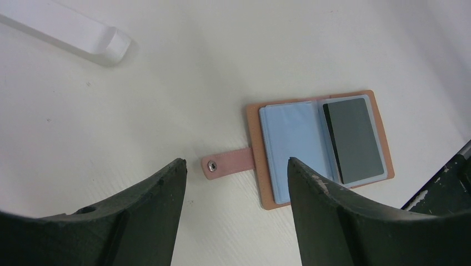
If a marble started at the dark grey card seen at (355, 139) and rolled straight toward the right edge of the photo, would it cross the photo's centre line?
no

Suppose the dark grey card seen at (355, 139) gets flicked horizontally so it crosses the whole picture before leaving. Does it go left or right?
left

